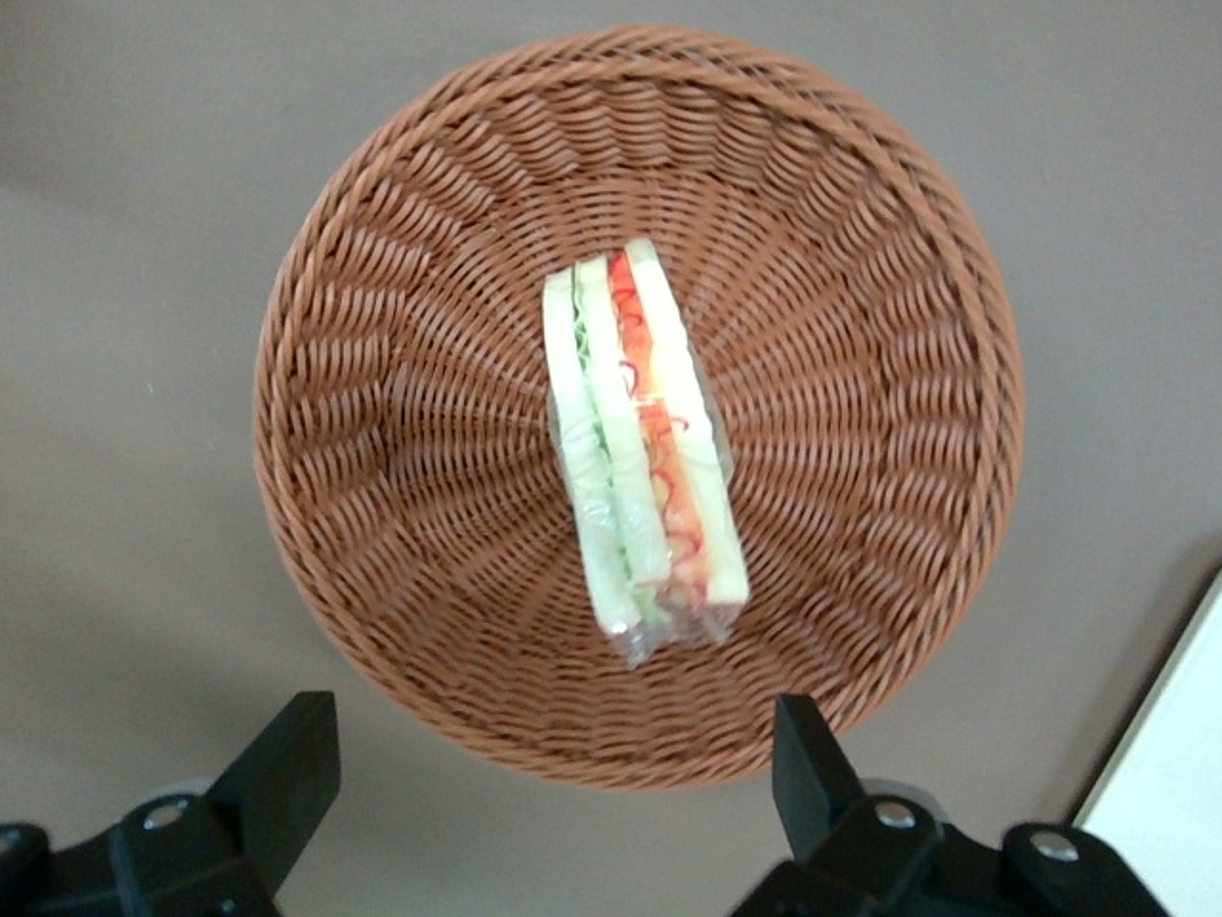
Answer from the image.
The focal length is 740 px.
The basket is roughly 28.6 centimeters across.
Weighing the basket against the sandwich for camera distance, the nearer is the sandwich.
